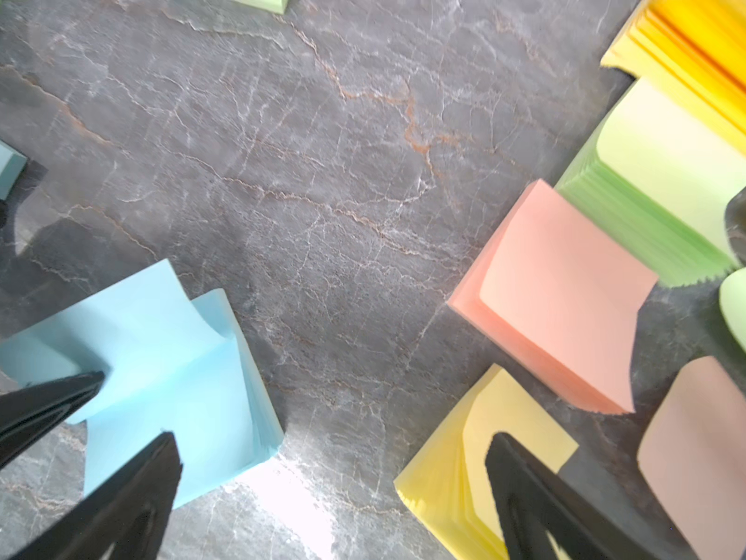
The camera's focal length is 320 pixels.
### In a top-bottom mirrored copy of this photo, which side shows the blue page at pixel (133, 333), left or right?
Left

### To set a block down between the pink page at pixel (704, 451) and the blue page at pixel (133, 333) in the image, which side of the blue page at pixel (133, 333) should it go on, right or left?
Right

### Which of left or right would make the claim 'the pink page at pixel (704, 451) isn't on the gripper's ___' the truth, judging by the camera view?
Left

